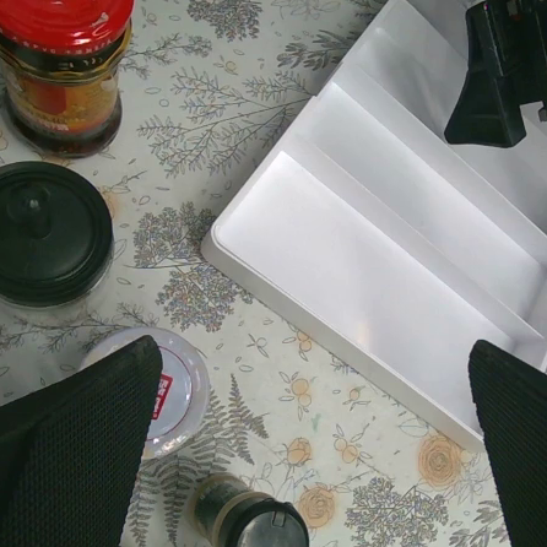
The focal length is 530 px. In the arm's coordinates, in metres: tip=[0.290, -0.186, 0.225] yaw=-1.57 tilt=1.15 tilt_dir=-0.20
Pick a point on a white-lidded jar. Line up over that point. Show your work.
White-lidded jar: at (182, 400)
Where the gripper would land: (187, 379)
Error right in the picture ≈ -0.018 m
Error up in the picture ≈ -0.014 m
Picture right, in the arm's axes = (cos(yaw), sin(yaw)) = (cos(-1.57), sin(-1.57)) = (0.001, -1.000)
Picture up, in the arm's axes = (-sin(yaw), cos(yaw)) = (1.000, 0.001)
Move = error right * picture right + error up * picture up = -0.018 * (0.001, -1.000) + (-0.014) * (1.000, 0.001) = (-0.014, 0.018) m
Target = tip + move = (0.290, -0.186) + (-0.014, 0.018) = (0.276, -0.168) m
Distance to move = sqrt((-0.014)^2 + 0.018^2) = 0.023 m
Already lined up (within 0.02 m)? 0.023 >= 0.02, so no
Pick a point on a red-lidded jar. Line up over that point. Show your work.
Red-lidded jar: at (55, 22)
Where the gripper would land: (187, 379)
Error right in the picture ≈ -0.086 m
Error up in the picture ≈ 0.139 m
Picture right, in the arm's axes = (cos(yaw), sin(yaw)) = (cos(-1.57), sin(-1.57)) = (0.001, -1.000)
Picture up, in the arm's axes = (-sin(yaw), cos(yaw)) = (1.000, 0.001)
Move = error right * picture right + error up * picture up = -0.086 * (0.001, -1.000) + 0.139 * (1.000, 0.001) = (0.139, 0.086) m
Target = tip + move = (0.290, -0.186) + (0.139, 0.086) = (0.429, -0.100) m
Distance to move = sqrt(0.139^2 + 0.086^2) = 0.163 m
Already lined up (within 0.02 m)? 0.163 >= 0.02, so no
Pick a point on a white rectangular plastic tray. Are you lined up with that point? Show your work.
White rectangular plastic tray: at (410, 240)
Where the gripper would land: (187, 379)
Error right in the picture ≈ 0.166 m
Error up in the picture ≈ 0.112 m
Picture right, in the arm's axes = (cos(yaw), sin(yaw)) = (cos(-1.57), sin(-1.57)) = (0.001, -1.000)
Picture up, in the arm's axes = (-sin(yaw), cos(yaw)) = (1.000, 0.001)
Move = error right * picture right + error up * picture up = 0.166 * (0.001, -1.000) + 0.112 * (1.000, 0.001) = (0.112, -0.166) m
Target = tip + move = (0.290, -0.186) + (0.112, -0.166) = (0.402, -0.352) m
Distance to move = sqrt(0.112^2 + (-0.166)^2) = 0.200 m
Lined up (within 0.02 m)? 0.200 >= 0.02, so no
